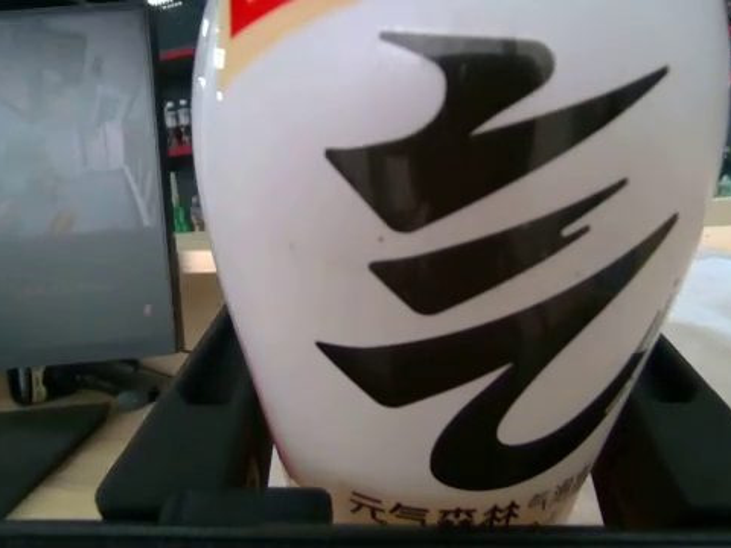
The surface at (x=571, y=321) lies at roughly 62mm from the camera.
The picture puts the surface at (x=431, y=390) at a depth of 66mm.
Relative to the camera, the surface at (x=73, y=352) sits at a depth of 403mm.
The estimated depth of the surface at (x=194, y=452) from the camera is 73mm.
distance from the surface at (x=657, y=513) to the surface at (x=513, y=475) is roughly 21mm
